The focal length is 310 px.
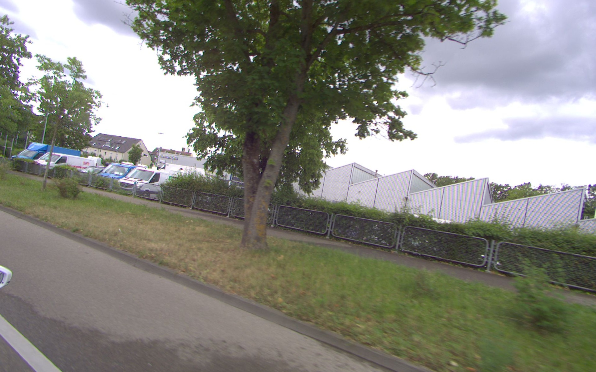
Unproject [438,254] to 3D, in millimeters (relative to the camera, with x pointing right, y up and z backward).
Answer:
(4241, -1783, -9364)

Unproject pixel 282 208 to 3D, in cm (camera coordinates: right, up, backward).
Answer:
(-69, -55, -1251)

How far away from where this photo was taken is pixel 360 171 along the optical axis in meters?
50.4

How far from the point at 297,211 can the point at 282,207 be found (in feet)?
2.38

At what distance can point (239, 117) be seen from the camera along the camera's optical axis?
6.46 metres

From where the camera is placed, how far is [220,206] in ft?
46.4

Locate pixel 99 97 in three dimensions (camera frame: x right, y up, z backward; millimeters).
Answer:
(-8408, 3935, -12901)

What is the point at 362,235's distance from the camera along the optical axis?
10691 mm

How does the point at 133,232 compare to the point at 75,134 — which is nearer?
the point at 133,232

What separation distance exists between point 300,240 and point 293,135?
5.95 m

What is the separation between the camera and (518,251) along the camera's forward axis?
27.7 ft

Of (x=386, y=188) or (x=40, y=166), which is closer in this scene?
(x=40, y=166)

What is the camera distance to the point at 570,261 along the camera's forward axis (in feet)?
25.6

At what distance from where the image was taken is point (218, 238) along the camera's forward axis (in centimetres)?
731

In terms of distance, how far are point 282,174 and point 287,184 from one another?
4.87 feet

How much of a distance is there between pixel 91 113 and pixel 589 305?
53.9 ft

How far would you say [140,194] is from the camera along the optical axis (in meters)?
17.3

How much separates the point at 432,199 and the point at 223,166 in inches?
1348

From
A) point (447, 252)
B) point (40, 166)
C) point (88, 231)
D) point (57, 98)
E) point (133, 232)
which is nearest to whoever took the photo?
point (88, 231)

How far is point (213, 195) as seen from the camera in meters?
14.5

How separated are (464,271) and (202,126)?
11.9 m

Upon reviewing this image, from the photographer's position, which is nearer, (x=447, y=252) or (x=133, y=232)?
(x=133, y=232)

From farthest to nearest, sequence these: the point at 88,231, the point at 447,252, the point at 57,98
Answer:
the point at 57,98, the point at 447,252, the point at 88,231
